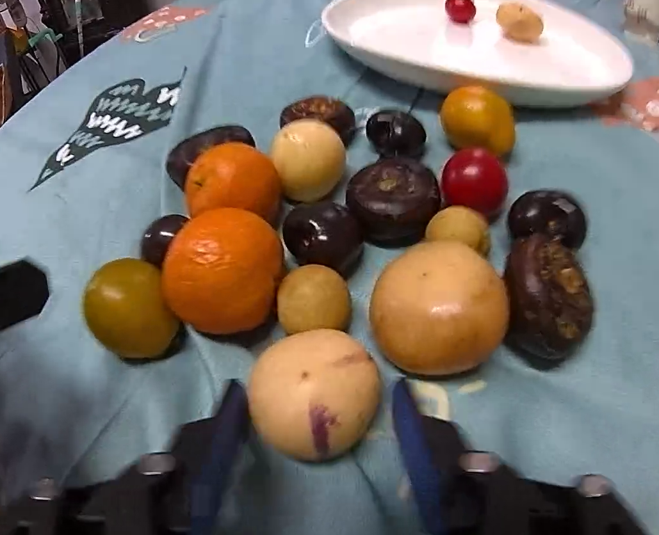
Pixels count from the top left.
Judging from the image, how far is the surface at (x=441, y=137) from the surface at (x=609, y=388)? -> Around 15.5 cm, point to point.
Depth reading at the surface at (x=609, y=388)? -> Roughly 11.2 cm.
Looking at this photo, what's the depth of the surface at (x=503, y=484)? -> I'd say 6.6 cm.
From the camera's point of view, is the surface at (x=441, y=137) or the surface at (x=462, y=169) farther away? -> I'd go with the surface at (x=441, y=137).
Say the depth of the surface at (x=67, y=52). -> 134.9 cm.
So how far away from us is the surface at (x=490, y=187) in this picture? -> The surface at (x=490, y=187) sits about 15.5 cm away.
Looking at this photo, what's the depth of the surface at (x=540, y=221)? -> Looks like 13.6 cm.
